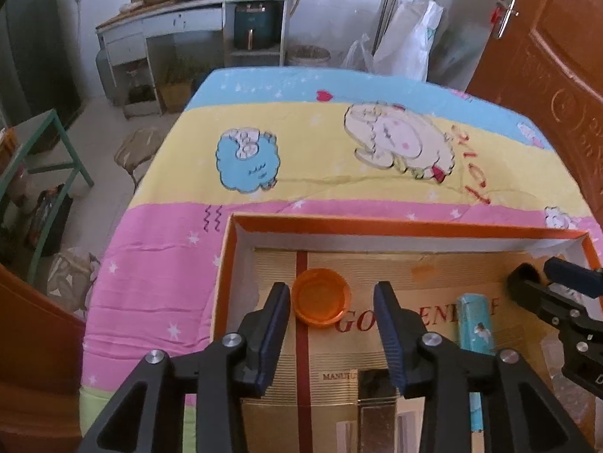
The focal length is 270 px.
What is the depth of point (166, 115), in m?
1.384
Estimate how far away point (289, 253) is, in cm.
15.0
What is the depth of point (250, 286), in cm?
13.5
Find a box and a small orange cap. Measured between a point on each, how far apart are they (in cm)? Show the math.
Box: at (298, 429), depth ≈ 9.7 cm
Small orange cap: at (320, 296), depth ≈ 13.3 cm
Gap across the image ≈ 6.1 cm
Depth gap = 13.3 - 9.7 = 3.6 cm
Straight-line distance = √(gap across the image² + depth gap²) = √(6.1² + 3.6²) = 7.1 cm
